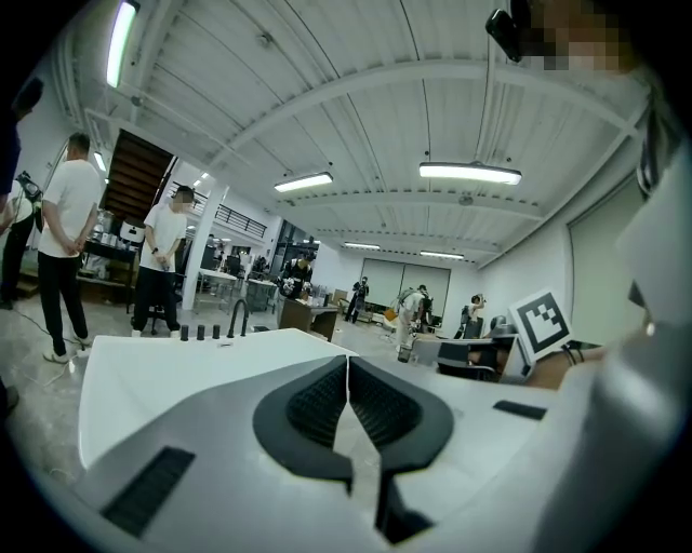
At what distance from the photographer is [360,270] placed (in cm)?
536.5

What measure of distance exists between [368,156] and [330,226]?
10.399 feet

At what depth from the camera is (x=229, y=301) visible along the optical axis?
9.702 ft

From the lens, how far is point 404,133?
1440 millimetres

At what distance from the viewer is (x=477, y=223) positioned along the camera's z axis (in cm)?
273.8

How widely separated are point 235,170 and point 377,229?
377.5cm

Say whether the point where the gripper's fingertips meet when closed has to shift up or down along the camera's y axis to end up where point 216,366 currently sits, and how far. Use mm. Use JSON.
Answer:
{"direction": "down", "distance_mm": 405}

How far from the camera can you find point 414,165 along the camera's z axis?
6.234ft

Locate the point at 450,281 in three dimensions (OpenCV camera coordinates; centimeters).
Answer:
(353.3, 16.1, 494.2)

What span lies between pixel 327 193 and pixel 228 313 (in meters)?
3.23

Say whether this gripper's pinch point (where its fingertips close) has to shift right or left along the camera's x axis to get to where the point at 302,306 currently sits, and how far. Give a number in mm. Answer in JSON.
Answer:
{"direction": "left", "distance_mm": 560}

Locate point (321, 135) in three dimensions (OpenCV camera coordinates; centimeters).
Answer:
(-30.2, -182.7, 171.3)

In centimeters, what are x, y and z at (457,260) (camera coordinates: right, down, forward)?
(381.7, -53.5, 488.8)

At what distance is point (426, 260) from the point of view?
5.17m

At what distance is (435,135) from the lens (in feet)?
4.38

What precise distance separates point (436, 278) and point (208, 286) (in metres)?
6.51

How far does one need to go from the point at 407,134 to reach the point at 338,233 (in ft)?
12.46

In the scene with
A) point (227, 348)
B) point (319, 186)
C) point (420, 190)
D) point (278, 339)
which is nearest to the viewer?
point (227, 348)

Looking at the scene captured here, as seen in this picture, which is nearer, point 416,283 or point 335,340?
point 335,340

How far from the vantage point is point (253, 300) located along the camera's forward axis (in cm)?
362.3

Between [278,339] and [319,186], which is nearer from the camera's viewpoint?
[278,339]

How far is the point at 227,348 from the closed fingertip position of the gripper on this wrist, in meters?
1.10

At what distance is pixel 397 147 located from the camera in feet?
5.50

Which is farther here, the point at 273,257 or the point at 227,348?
the point at 273,257

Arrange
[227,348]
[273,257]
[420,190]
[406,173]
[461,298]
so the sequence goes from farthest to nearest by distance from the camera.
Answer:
[273,257]
[461,298]
[420,190]
[406,173]
[227,348]

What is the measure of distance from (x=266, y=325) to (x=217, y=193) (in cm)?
284.7

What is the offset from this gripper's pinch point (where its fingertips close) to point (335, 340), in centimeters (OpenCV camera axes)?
(-20.6, 130.5, 319.9)
